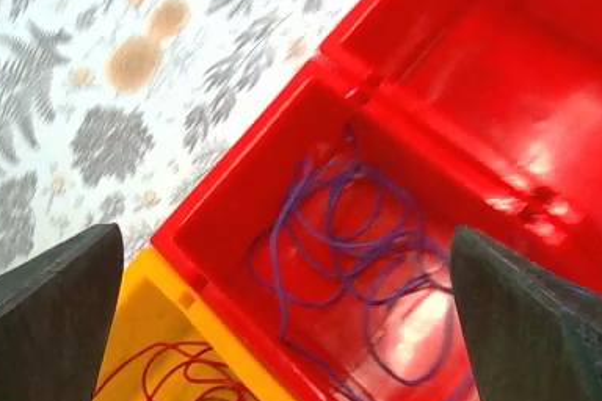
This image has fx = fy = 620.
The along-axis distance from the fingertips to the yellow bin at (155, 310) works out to 6cm.
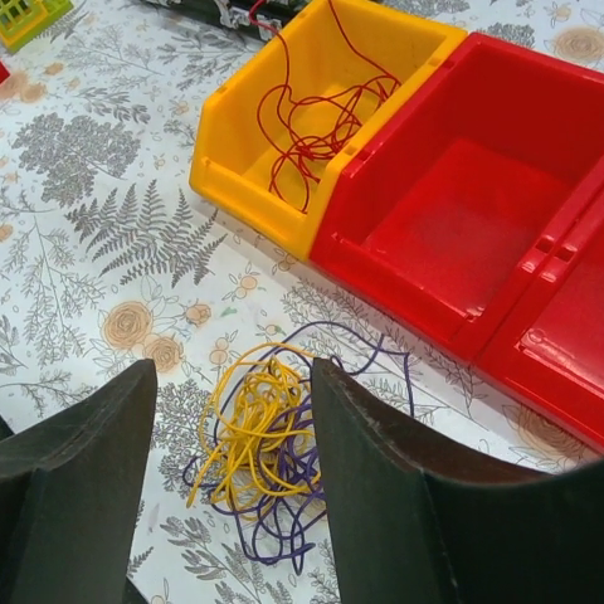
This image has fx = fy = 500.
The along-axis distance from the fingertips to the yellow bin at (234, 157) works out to 26cm.
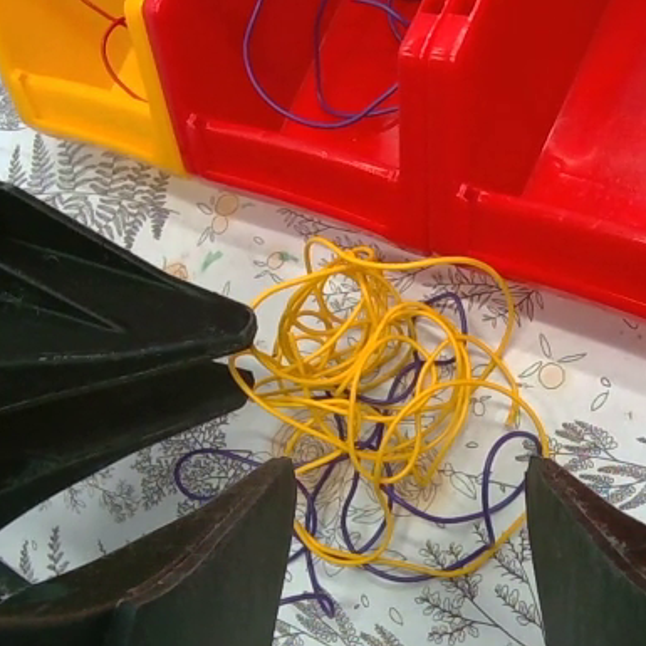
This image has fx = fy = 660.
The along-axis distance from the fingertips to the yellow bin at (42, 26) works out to 24cm.
